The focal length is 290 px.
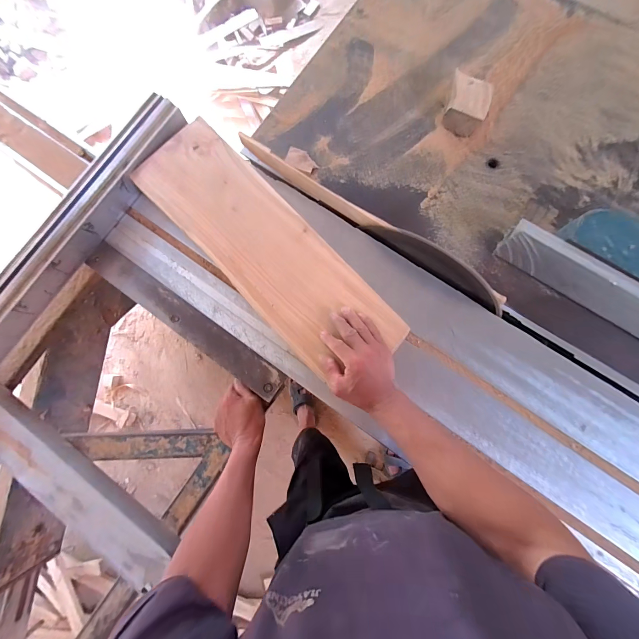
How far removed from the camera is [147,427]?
1.431 metres

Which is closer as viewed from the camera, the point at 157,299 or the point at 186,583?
the point at 186,583

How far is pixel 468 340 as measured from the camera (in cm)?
52.3

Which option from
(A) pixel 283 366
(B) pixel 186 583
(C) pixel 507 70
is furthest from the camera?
(C) pixel 507 70

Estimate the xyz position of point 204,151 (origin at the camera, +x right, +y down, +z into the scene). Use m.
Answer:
(-0.223, -0.326, 0.564)

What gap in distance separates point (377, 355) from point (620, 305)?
0.412 metres

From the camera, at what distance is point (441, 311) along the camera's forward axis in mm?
531

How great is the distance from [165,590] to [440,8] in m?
1.081

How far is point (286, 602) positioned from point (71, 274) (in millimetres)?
678

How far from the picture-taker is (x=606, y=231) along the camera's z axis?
0.476 metres

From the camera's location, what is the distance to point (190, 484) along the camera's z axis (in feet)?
1.834

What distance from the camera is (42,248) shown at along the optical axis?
52.9 centimetres

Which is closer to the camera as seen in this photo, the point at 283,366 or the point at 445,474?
the point at 445,474

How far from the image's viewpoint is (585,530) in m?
0.466

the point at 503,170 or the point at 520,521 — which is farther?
the point at 503,170

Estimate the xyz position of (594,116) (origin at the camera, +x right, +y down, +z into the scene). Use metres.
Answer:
(0.541, -0.399, 0.573)

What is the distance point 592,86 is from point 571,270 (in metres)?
0.430

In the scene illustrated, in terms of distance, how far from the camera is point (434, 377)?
0.524m

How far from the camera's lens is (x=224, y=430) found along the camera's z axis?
21.22 inches

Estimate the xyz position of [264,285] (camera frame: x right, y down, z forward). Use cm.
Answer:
(-9.6, -6.0, 50.9)

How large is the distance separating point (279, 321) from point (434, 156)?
44.9 centimetres

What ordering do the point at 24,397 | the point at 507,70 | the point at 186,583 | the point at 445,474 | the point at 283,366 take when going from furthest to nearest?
the point at 24,397, the point at 507,70, the point at 283,366, the point at 445,474, the point at 186,583

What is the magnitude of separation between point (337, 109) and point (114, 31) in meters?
1.870
